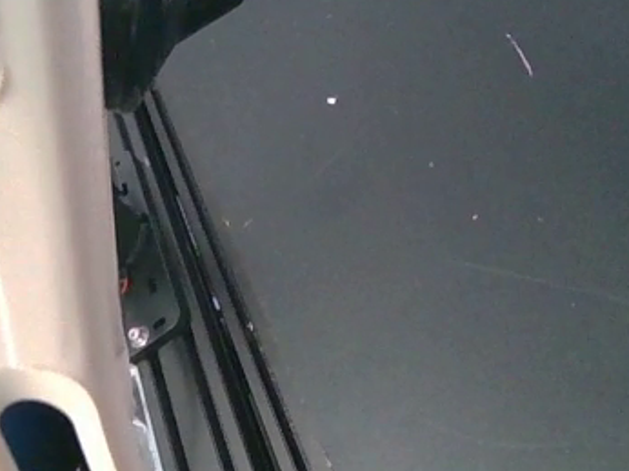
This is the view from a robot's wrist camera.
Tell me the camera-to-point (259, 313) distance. 45.2 centimetres
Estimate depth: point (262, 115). 55.0 centimetres
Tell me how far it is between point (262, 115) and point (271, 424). 24.7 centimetres
